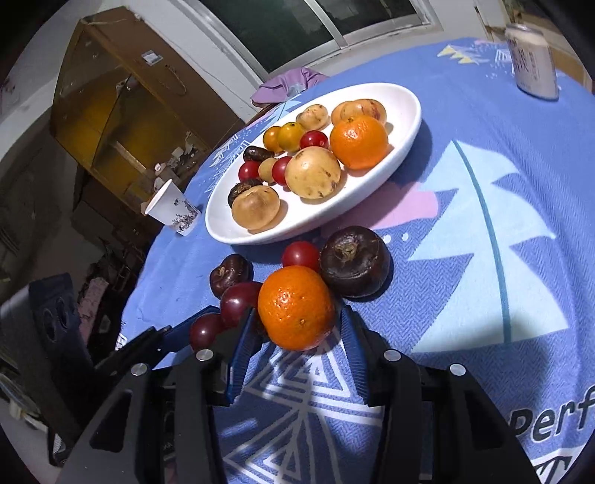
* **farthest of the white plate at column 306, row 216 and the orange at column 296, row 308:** the white plate
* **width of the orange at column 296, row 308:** 3.8 cm
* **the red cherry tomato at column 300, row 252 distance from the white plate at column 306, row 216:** 2.4 cm
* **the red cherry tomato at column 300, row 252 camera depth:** 14.3 cm
